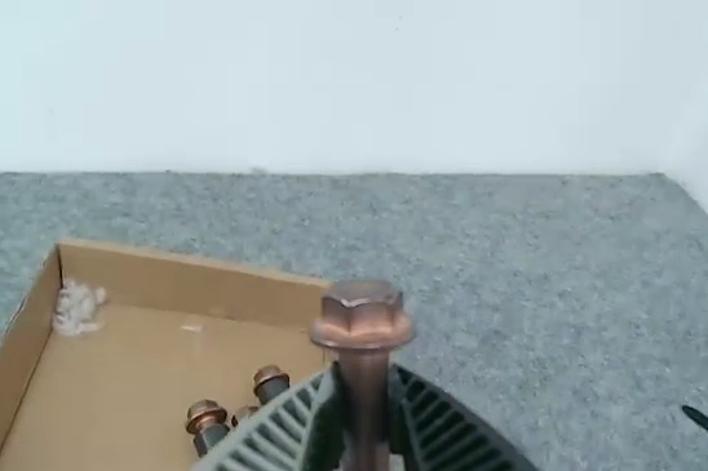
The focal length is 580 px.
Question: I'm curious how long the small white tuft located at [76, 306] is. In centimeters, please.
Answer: Approximately 2.9 centimeters.

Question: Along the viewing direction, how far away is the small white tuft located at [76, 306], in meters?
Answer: Close to 0.313 meters.

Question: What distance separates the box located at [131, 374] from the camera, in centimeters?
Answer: Around 30.9 centimeters.

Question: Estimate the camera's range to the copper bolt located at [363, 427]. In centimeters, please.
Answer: Estimated at 11.7 centimeters.

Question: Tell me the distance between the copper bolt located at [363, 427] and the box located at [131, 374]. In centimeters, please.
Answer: It's about 23.6 centimeters.

